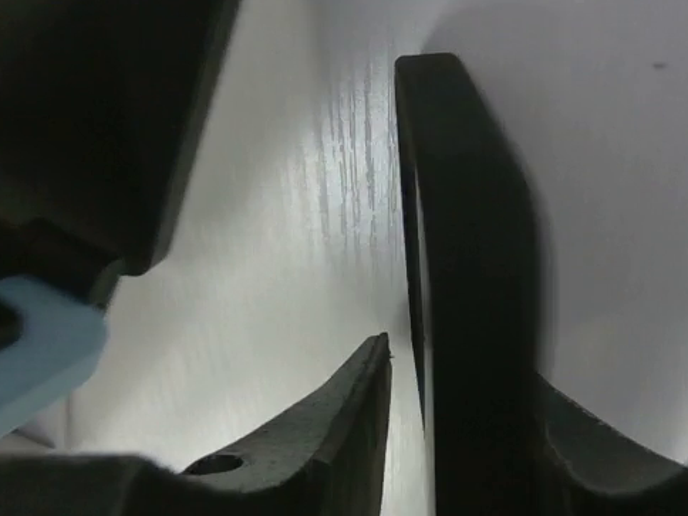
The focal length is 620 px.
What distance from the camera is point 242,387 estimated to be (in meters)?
0.191

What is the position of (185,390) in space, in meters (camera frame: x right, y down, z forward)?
(-0.049, 0.042, 0.201)

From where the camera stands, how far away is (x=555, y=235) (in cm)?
12.9

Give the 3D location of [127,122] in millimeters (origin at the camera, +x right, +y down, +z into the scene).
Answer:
(-46, -29, 143)

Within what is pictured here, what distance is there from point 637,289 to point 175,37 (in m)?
0.110

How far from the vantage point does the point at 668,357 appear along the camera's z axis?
134mm

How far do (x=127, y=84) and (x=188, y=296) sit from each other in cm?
6.2

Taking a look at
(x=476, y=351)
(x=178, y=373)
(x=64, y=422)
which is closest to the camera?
(x=476, y=351)

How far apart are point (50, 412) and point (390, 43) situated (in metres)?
0.175

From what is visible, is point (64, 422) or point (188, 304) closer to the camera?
point (188, 304)

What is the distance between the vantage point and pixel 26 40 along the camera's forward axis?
0.141 metres

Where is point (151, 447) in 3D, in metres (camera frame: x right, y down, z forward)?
(-0.066, 0.066, 0.224)

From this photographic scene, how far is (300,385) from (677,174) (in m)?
0.117

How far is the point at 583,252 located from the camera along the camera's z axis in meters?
0.128

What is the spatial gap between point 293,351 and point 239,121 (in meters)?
0.066

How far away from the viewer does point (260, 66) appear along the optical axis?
0.442 feet

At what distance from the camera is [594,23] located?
0.106m

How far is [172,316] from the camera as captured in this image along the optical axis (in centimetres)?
18.5

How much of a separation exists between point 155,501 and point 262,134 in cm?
11.4

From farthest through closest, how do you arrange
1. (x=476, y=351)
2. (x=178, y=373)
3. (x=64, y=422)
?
(x=64, y=422)
(x=178, y=373)
(x=476, y=351)

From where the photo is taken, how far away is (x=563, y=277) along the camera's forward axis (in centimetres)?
13.3

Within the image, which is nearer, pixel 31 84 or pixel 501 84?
pixel 501 84

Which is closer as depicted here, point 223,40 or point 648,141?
point 648,141
